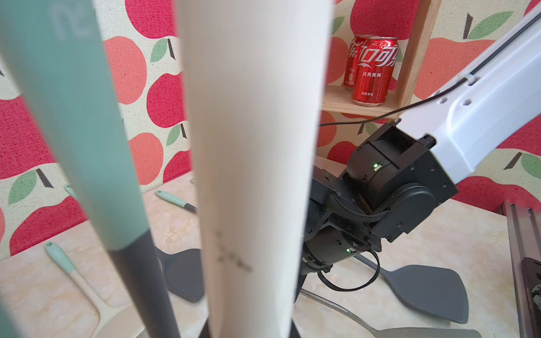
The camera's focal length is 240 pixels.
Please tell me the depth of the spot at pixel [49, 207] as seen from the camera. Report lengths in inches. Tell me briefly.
About 17.4 inches.

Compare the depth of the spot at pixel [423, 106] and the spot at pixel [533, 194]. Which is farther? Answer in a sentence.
The spot at pixel [533, 194] is deeper.

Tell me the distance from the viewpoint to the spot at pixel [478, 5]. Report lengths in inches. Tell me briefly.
Somewhere near 21.3 inches.

